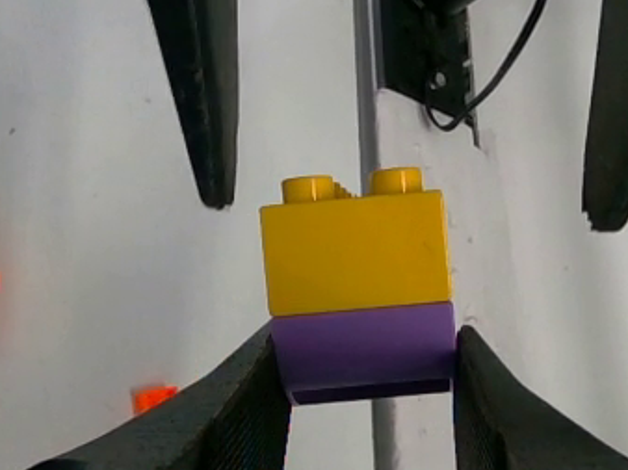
> i need the depth for the purple brick at (385, 352)
[cm] Use a full sentence.
Looking through the camera, the purple brick at (385, 352) is about 12.4 centimetres away.
> Please, the length of the yellow brick at (339, 253), in cm? Use a full sentence.
At full length, the yellow brick at (339, 253) measures close to 3.0 centimetres.
> Estimate the physical length of the purple brick at (385, 352) from the picture. [cm] Use a full sentence.
The length of the purple brick at (385, 352) is about 3.0 centimetres.
> Confirm or deny: the yellow brick at (339, 253) is wider than 4 centimetres.
no
> How distant is the yellow brick at (339, 253) from the purple brick at (385, 352), in cm? Use a full sentence.
The purple brick at (385, 352) and the yellow brick at (339, 253) are 1.9 centimetres apart.
